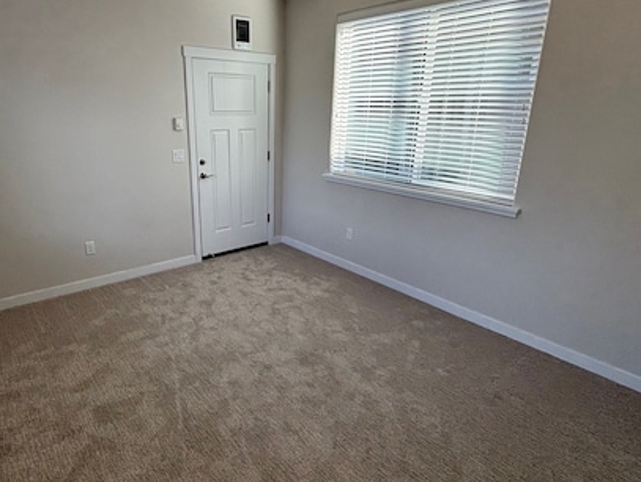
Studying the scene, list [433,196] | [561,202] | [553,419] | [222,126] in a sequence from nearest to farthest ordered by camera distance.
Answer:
[553,419], [561,202], [433,196], [222,126]

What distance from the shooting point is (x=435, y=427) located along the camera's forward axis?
210 cm

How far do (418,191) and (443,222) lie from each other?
0.31 meters

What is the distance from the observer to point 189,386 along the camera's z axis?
7.28ft

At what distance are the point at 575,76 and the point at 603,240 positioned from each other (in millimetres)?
944

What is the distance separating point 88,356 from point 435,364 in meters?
2.15

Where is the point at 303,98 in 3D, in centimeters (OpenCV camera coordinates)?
(-20, -144, 405)

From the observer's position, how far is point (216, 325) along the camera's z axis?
2.85 metres

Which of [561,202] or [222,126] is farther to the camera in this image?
[222,126]

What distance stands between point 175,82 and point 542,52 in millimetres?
2704

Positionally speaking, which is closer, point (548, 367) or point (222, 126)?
point (548, 367)

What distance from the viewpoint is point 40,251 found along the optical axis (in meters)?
2.96

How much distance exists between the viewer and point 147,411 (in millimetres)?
2005

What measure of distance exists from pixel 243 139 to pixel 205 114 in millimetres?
491

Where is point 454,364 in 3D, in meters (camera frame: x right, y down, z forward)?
(0.80, 0.76, 2.63)

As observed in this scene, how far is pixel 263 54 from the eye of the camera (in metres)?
3.93

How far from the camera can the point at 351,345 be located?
274cm

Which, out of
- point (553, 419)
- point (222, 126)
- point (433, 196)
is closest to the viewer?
point (553, 419)

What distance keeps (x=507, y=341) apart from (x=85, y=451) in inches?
104

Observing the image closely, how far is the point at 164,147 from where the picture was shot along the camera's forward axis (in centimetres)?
345

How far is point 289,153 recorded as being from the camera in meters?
4.35

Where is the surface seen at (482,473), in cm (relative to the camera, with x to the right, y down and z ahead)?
(68, 100, 187)
